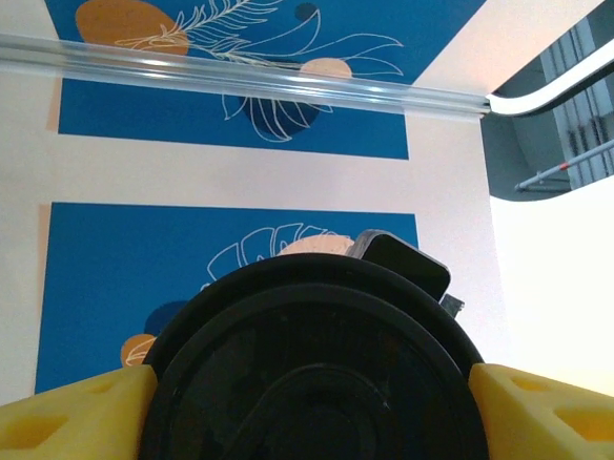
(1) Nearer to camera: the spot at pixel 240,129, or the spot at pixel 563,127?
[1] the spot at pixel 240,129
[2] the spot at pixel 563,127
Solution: 1
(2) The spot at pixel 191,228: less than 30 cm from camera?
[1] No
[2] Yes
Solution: 1
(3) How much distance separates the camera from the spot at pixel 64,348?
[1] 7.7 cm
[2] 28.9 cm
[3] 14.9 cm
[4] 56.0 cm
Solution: 4
